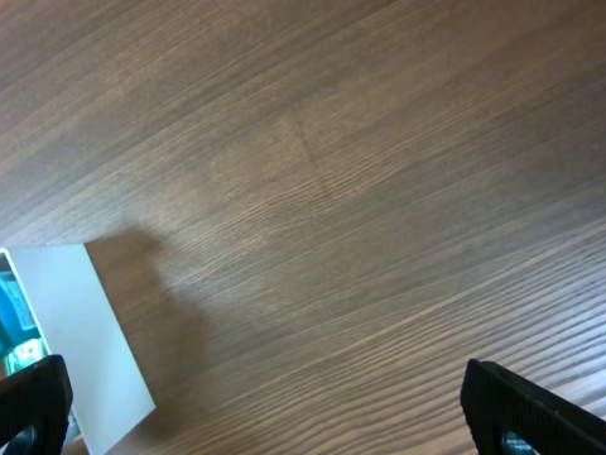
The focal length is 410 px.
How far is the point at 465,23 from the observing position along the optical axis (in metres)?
0.373

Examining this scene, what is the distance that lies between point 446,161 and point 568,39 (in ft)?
0.469

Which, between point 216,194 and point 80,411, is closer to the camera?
point 80,411

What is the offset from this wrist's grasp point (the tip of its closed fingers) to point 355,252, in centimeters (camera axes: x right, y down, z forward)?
(5.4, -1.2, 28.8)

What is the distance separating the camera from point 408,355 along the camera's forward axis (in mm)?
377

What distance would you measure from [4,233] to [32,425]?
0.446 m

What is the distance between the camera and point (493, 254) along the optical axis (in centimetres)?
36.9

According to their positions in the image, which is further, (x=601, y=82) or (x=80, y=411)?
(x=601, y=82)

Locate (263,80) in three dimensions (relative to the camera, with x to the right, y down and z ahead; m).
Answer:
(-0.039, -0.142, 0.393)

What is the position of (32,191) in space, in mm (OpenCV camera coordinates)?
(-292, -39, 421)

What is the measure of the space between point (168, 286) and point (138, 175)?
11.7 cm

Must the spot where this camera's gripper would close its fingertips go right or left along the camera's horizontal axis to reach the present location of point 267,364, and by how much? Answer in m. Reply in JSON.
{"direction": "left", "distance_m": 0.029}

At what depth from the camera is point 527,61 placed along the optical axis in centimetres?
36.7

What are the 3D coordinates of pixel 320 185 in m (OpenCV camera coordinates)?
(0.015, -0.040, 0.386)

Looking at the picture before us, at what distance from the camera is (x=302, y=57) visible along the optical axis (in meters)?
0.389

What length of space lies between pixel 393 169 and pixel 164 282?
0.247m

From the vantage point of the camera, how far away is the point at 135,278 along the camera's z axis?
1.335 ft

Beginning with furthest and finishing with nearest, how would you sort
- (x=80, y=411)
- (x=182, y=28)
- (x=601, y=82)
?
(x=182, y=28)
(x=601, y=82)
(x=80, y=411)

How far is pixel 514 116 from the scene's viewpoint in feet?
1.206

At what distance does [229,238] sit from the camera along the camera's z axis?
39.6 centimetres

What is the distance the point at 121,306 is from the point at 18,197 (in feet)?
0.552

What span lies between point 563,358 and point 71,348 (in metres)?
0.417

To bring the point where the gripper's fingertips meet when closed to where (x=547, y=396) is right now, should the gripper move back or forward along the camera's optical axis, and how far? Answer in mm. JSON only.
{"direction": "back", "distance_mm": 17}

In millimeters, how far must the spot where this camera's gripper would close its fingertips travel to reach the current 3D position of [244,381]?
324

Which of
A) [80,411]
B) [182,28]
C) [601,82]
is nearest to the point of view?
[80,411]

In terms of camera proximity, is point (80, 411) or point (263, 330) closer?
point (80, 411)

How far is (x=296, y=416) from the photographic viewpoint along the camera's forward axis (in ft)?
1.274
